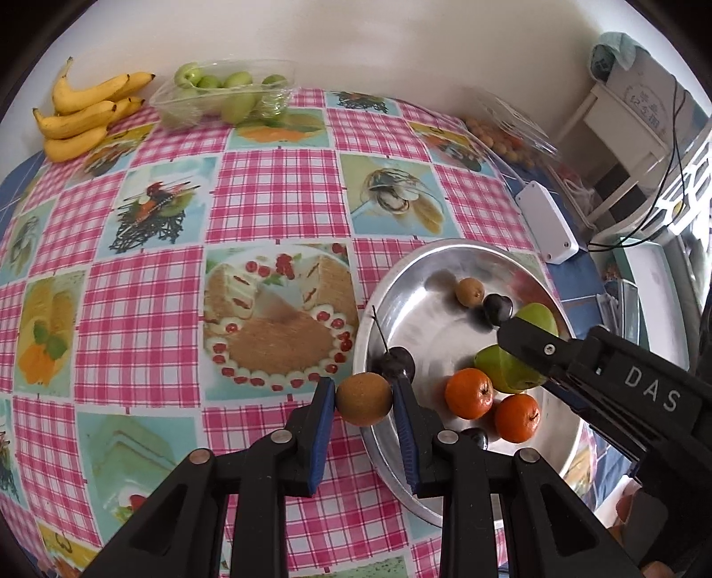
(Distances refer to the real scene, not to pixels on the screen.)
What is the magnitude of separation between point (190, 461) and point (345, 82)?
50.0cm

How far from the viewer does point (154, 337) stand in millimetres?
156

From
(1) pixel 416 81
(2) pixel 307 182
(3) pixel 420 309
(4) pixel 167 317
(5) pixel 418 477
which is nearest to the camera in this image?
(5) pixel 418 477

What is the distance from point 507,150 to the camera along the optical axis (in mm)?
377

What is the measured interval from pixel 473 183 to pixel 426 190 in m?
0.090

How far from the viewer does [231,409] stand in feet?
0.509

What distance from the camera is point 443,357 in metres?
0.207

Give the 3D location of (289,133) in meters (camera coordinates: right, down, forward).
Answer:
(-0.083, -0.208, 0.259)

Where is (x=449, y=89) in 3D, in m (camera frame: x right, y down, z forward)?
(0.160, -0.404, 0.349)

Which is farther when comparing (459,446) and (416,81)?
(416,81)

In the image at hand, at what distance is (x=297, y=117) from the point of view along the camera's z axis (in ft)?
0.932

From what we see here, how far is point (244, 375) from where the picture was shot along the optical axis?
0.166 metres

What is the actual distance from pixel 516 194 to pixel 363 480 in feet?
1.368

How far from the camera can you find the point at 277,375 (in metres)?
0.172

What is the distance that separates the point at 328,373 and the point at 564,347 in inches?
5.62

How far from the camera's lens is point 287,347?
18.0 cm

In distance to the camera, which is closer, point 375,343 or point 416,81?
point 375,343

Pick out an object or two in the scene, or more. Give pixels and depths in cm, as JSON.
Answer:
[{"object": "small brown fruit", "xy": [364, 399], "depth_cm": 11.4}]
